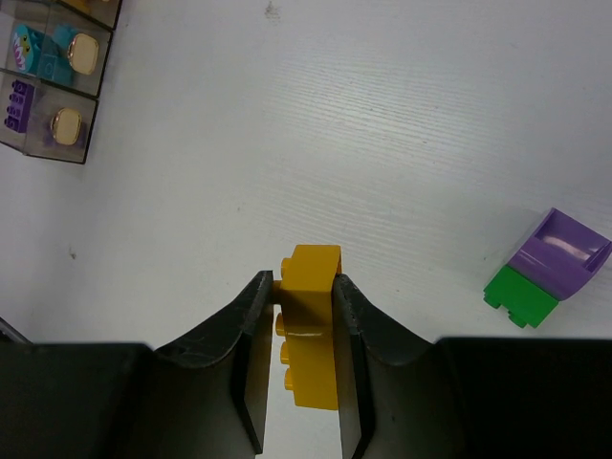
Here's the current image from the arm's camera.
Hey, how wide's the green lego at <528, 303> in cm?
2.0 centimeters
Depth reading at the purple lego at <564, 252> in cm?
18.0 centimeters
how far away is the green lego at <528, 303> from the camera in this shot
I need it in cm.
19.7 centimeters
